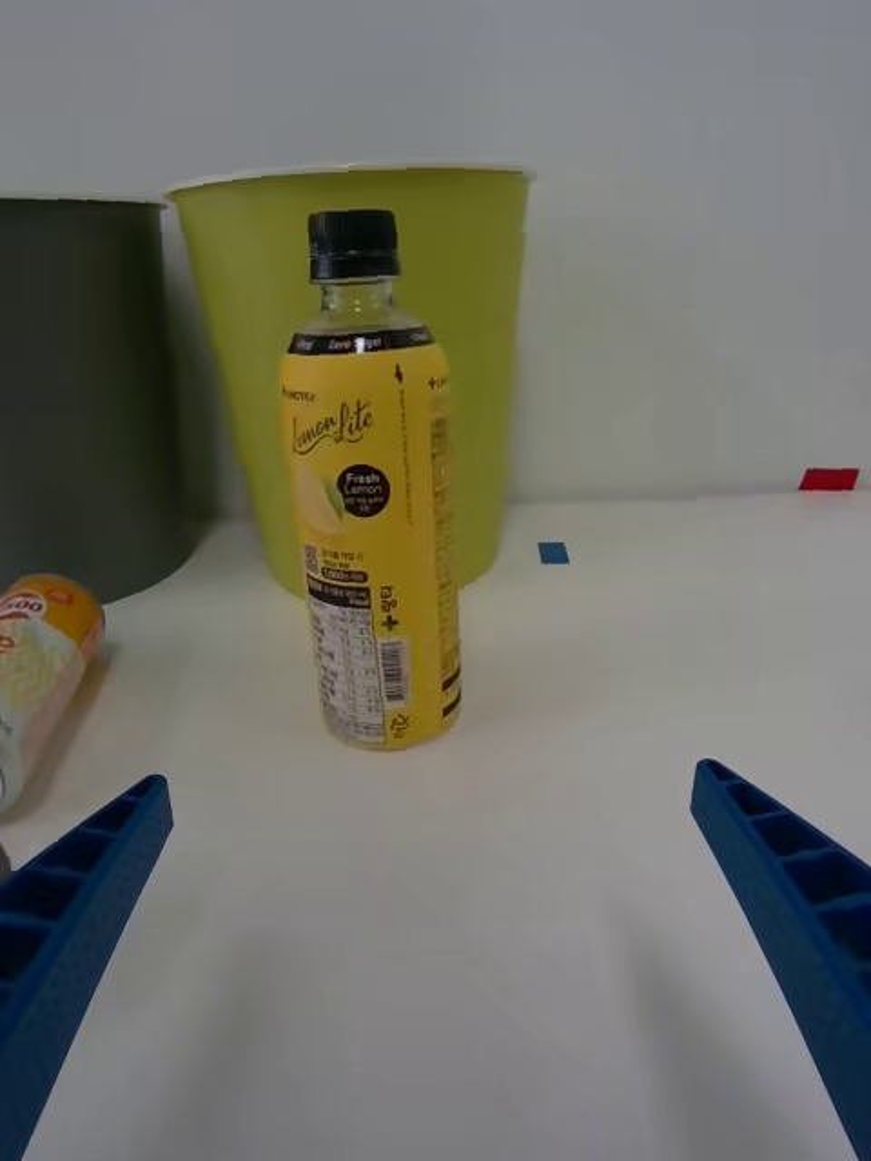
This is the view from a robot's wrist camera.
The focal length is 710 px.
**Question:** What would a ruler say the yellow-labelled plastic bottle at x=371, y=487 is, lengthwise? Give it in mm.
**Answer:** 202 millimetres end to end.

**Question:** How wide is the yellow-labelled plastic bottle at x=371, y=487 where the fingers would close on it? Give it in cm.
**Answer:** Something like 5.9 centimetres.

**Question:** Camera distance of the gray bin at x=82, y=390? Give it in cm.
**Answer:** The depth is 39.3 centimetres.

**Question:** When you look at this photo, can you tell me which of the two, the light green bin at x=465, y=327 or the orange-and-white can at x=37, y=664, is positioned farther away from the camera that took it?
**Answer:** Probably the light green bin.

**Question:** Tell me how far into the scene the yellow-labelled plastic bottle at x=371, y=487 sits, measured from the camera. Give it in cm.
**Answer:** About 24.9 centimetres from the camera.

